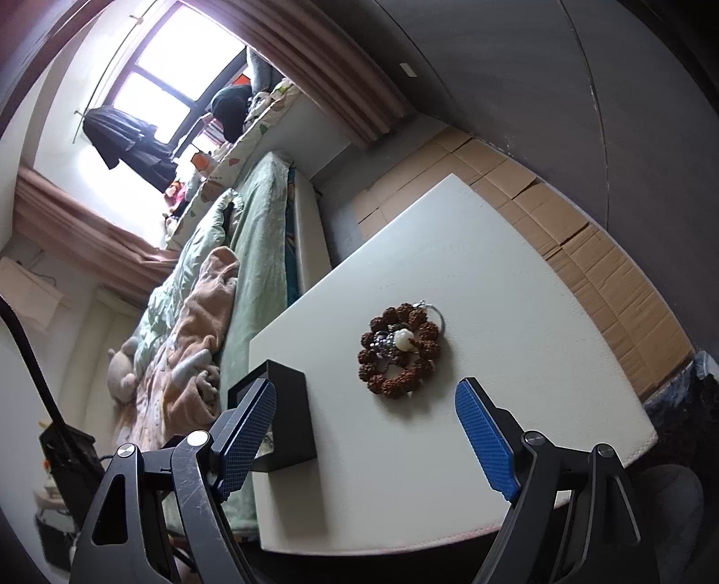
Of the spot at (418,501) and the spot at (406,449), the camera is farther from the spot at (406,449).
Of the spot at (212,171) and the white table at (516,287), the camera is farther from the spot at (212,171).
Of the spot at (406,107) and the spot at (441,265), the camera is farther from the spot at (406,107).
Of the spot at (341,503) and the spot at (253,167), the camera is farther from the spot at (253,167).
